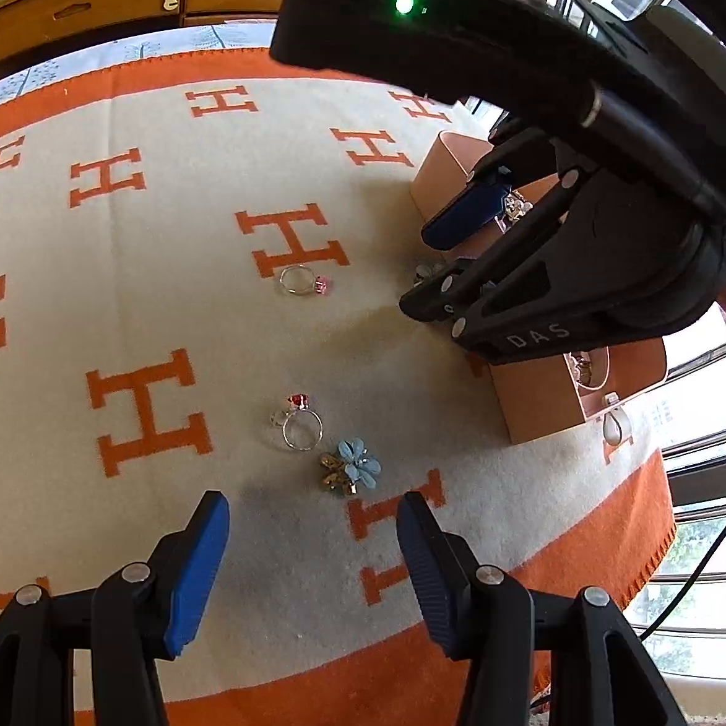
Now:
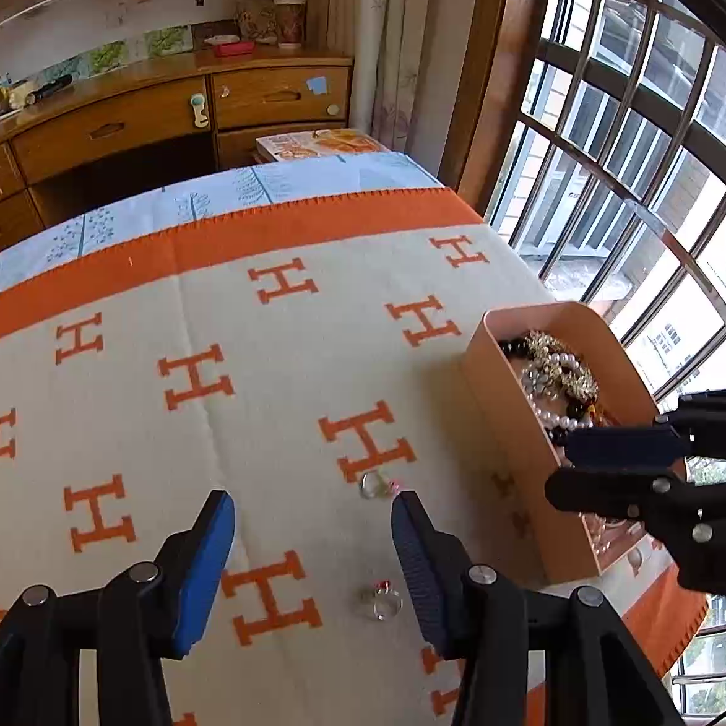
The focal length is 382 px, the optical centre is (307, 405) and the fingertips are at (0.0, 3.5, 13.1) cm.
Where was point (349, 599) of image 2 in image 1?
[252, 418]
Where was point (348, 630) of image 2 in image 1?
[248, 462]
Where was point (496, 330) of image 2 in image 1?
[451, 147]
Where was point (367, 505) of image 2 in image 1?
[283, 303]
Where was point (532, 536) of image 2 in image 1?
[490, 380]
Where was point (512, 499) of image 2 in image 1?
[464, 331]
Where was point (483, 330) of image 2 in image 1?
[438, 144]
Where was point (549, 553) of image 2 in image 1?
[512, 404]
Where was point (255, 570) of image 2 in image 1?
[132, 374]
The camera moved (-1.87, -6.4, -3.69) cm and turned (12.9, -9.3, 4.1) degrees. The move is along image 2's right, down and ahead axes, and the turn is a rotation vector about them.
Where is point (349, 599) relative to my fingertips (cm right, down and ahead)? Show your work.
Same point in image 1: (252, 418)
Lens distortion: too large to triangulate
Estimated depth ≈ 18.4 cm
Right of the camera ≈ 2.2 cm
Down from the camera ≈ 10.4 cm
From the fingertips = (right, down, depth) - fingertips = (2.2, 10.4, 18.4) - (0.0, 3.5, 13.1) = (2.2, 6.9, 5.3) cm
Between the fingers? no
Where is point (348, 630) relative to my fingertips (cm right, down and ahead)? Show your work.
Same point in image 1: (248, 462)
Lens distortion: too large to triangulate
Estimated depth ≈ 17.6 cm
Right of the camera ≈ 2.1 cm
Down from the camera ≈ 11.9 cm
From the fingertips = (right, down, depth) - fingertips = (2.1, 11.9, 17.6) - (0.0, 3.5, 13.1) = (2.1, 8.4, 4.5) cm
Between the fingers? no
